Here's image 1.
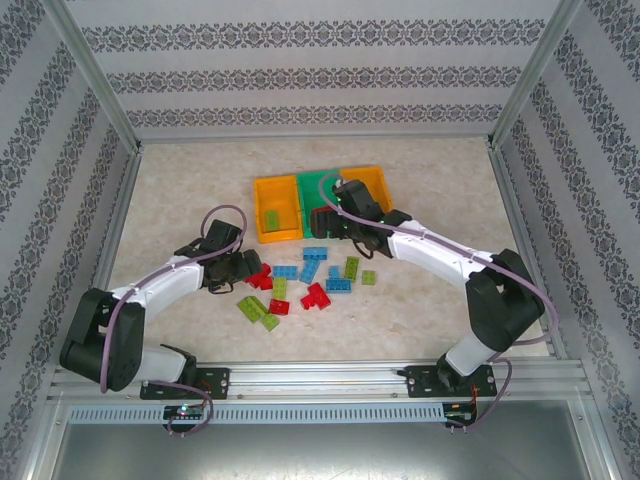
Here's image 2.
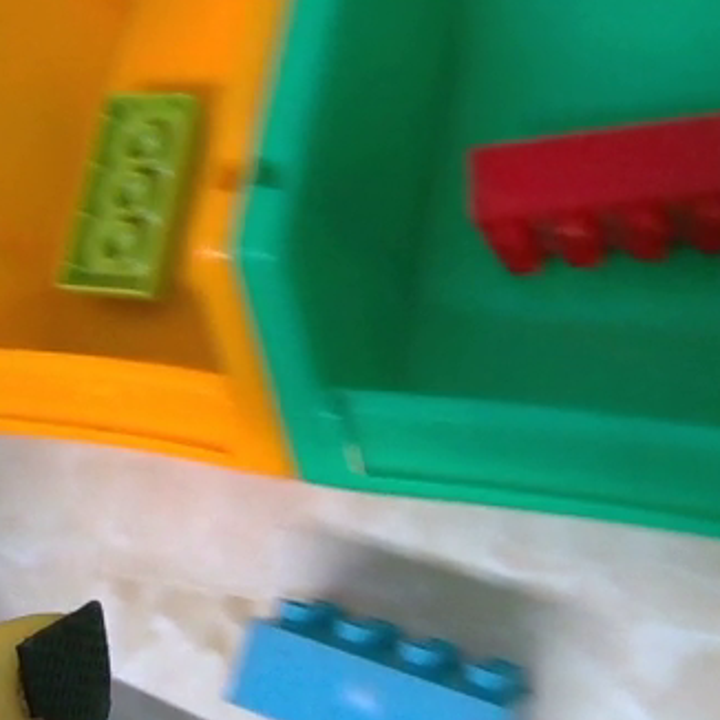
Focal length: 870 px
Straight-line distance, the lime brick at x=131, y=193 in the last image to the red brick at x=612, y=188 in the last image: 154 mm.
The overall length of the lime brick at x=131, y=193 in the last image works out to 66 mm.
